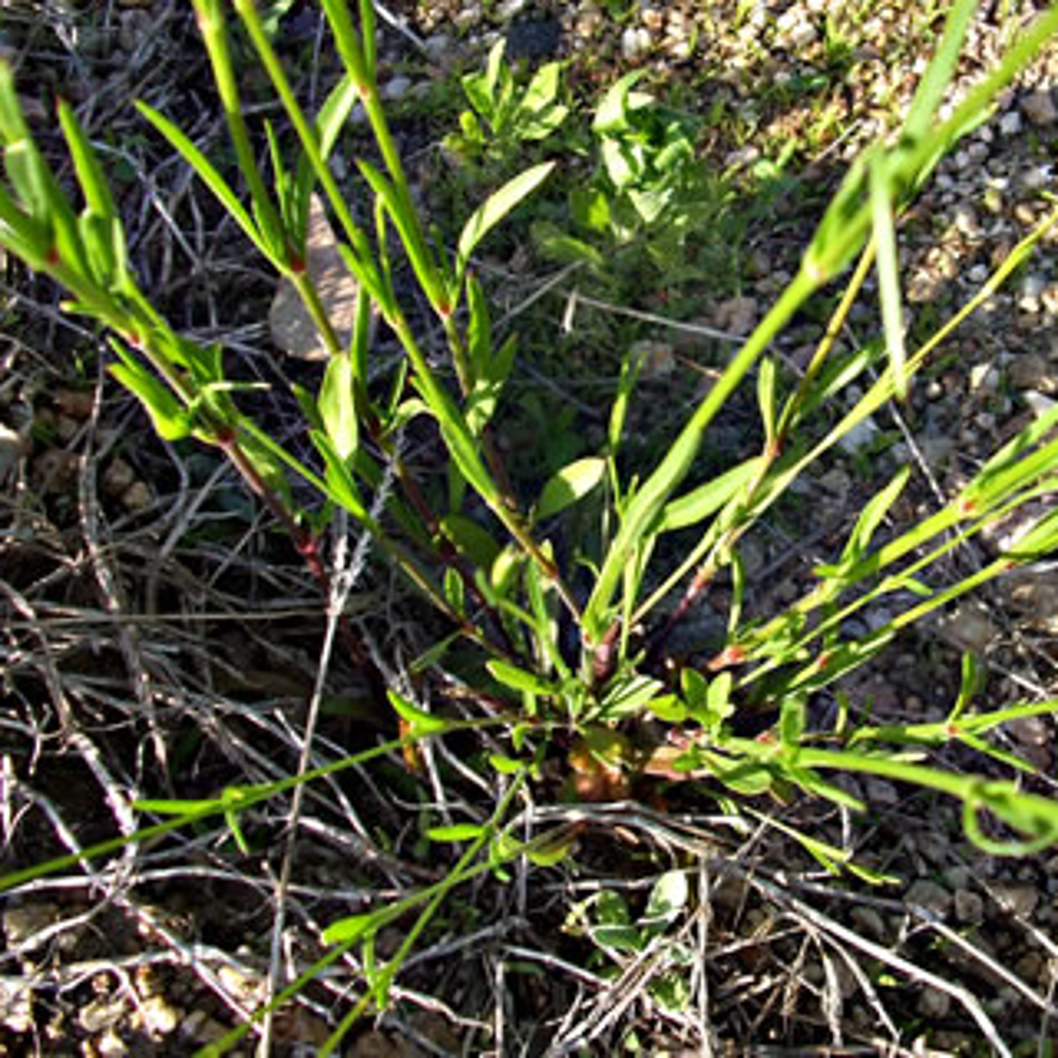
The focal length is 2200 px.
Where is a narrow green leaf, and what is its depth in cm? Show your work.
Pixel: (887, 272)
Edge pixels: (877, 157), (900, 398)
Apparent span = sqrt((900 - 877)**2 + (398 - 157)**2) = 242 px
True span ~ 2.6 cm
Distance = focal length * true span / apparent span = 2200 * 2.6 / 242 = 23.6 cm
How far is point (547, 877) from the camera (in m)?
0.367
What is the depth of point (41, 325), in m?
0.392
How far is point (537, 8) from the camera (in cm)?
44.9
